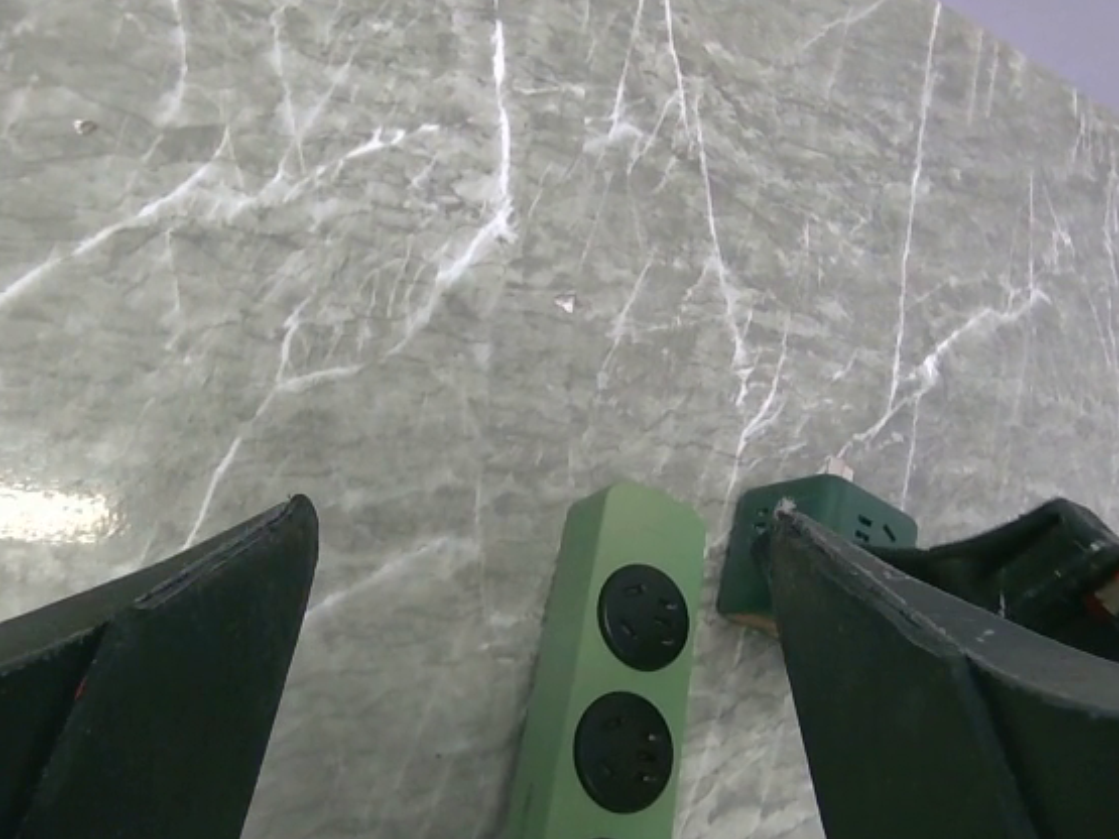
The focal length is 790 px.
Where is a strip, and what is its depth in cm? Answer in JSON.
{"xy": [605, 749], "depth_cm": 24.9}
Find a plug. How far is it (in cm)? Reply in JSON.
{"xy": [849, 505], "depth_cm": 30.6}
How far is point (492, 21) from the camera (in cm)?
34.0
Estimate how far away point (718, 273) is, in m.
0.375
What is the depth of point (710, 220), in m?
0.380
